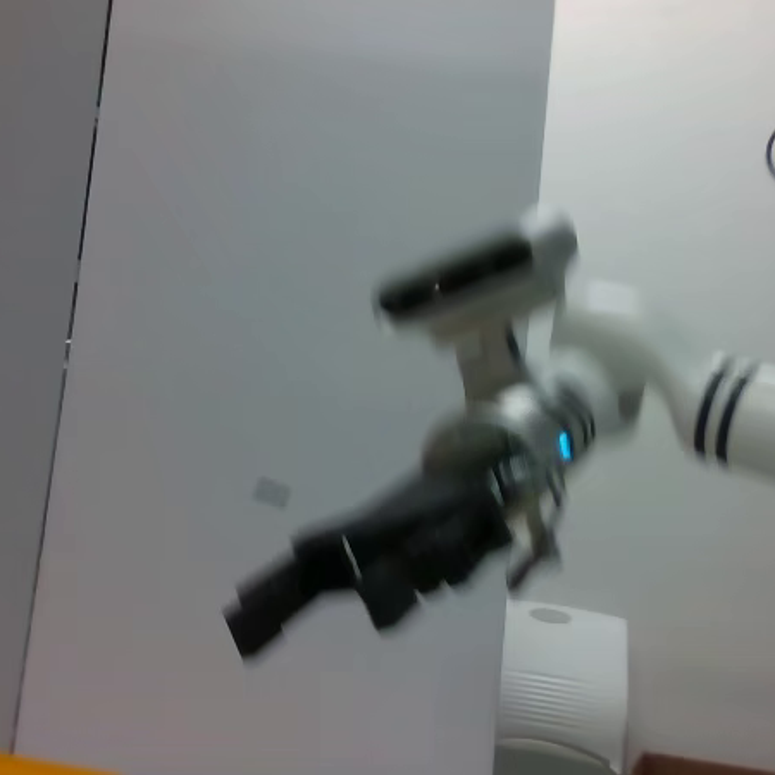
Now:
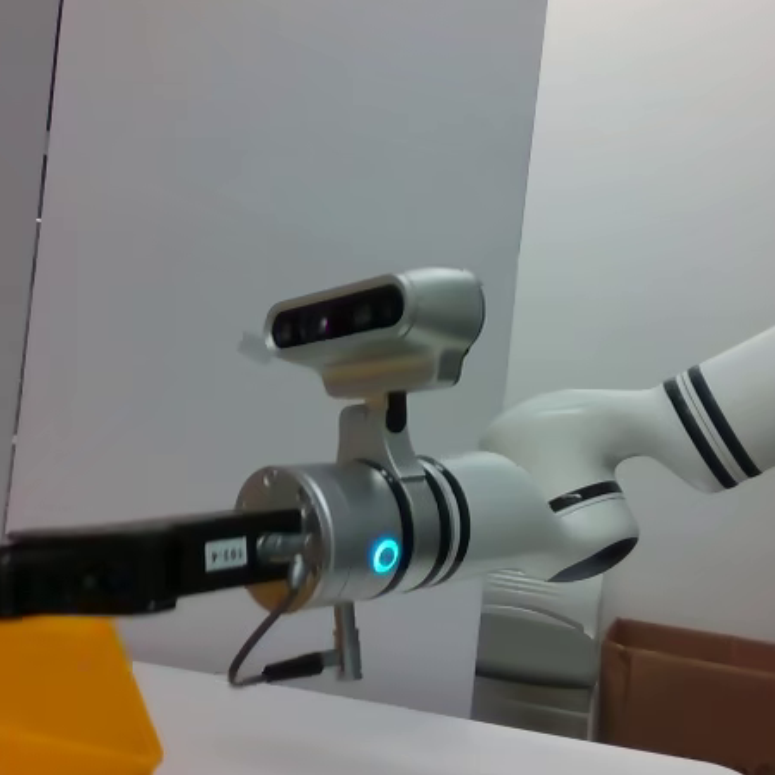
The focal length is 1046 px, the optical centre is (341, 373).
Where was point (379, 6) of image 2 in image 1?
[386, 173]
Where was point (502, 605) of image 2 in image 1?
[523, 738]
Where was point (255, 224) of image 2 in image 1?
[270, 375]
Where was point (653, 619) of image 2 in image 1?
[681, 752]
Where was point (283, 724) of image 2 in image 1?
out of view
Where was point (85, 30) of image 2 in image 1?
[112, 196]
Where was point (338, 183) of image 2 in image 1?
[348, 336]
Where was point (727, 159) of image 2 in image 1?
[734, 287]
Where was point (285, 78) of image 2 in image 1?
[298, 239]
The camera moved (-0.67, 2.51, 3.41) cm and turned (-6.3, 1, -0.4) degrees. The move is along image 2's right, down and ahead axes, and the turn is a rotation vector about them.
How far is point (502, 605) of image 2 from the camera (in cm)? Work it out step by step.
Same point in image 1: (523, 738)
Lens distortion: small
With the camera's turn undone = (523, 738) rotated by (6.3, -1, 0.4) degrees = (497, 614)
Disparity in y = 614 - 605 = 9 px, too small to triangulate
Depth ≈ 266.5 cm
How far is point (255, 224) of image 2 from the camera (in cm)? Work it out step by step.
Same point in image 1: (270, 375)
Lens distortion: small
With the camera's turn undone = (270, 375) rotated by (6.3, -1, 0.4) degrees = (252, 259)
Disparity in y = 259 - 224 = 35 px
Pixels from centre = 259 - 373 = -114 px
Depth = (focal length · move down - pixels from centre · move ahead) / disparity = (1046 · 2.51 - (-114) · 3.41) / 35 = (2625.46 - (-388.74)) / 35 = 3014.2 / 35 = 86.1 cm
